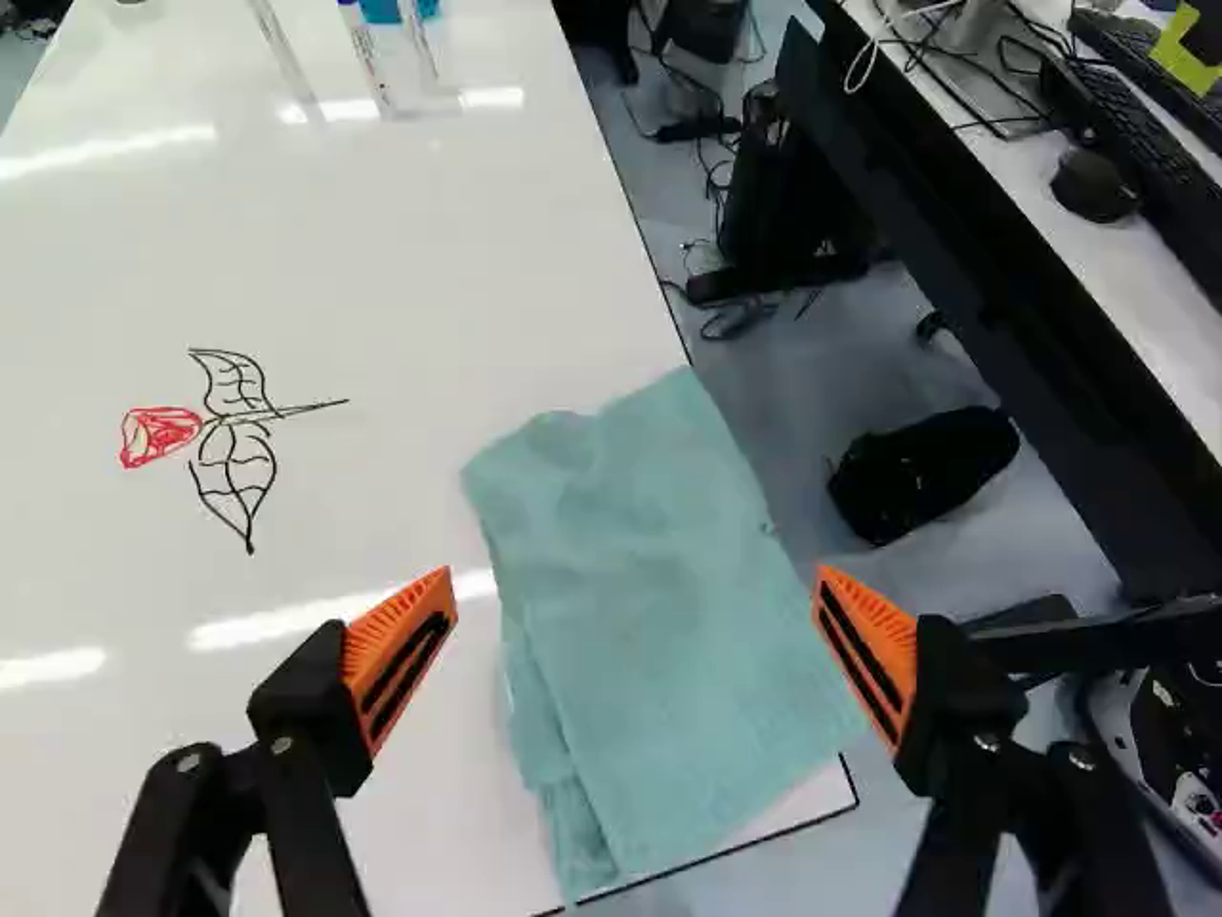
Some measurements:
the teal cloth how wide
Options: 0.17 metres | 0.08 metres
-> 0.17 metres
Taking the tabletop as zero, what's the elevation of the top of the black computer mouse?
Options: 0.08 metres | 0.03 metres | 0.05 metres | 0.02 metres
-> 0.03 metres
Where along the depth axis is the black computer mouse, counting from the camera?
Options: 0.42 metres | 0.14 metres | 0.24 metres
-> 0.42 metres
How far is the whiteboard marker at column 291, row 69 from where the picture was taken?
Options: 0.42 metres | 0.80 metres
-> 0.42 metres
